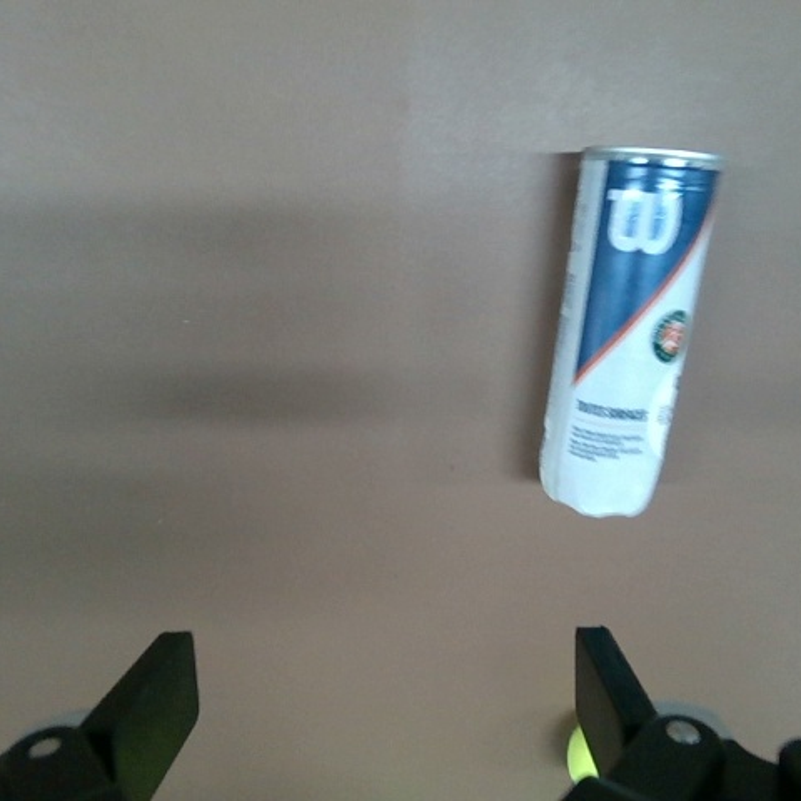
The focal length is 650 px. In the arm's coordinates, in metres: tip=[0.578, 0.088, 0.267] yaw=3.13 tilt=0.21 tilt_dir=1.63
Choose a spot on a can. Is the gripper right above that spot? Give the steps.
Can: at (631, 324)
Spot straight below the gripper: (402, 360)
Gap right in the image ≈ 0.128 m
Gap up in the image ≈ 0.035 m
Image right, in the arm's axes = (cos(yaw), sin(yaw)) = (cos(3.13), sin(3.13)) = (-1.000, 0.012)
Image up, in the arm's axes = (-sin(yaw), cos(yaw)) = (-0.012, -1.000)
Move = gap right × image right + gap up × image up = 0.128 × (-1.000, 0.012) + 0.035 × (-0.012, -1.000) = (-0.128, -0.033) m
Target = tip + move = (0.578, 0.088) + (-0.128, -0.033) = (0.450, 0.055) m
Distance to move = √((-0.128)² + (-0.033)²) = 0.132 m
Lined up (within 0.02 m)? 0.132 ≥ 0.02, so no
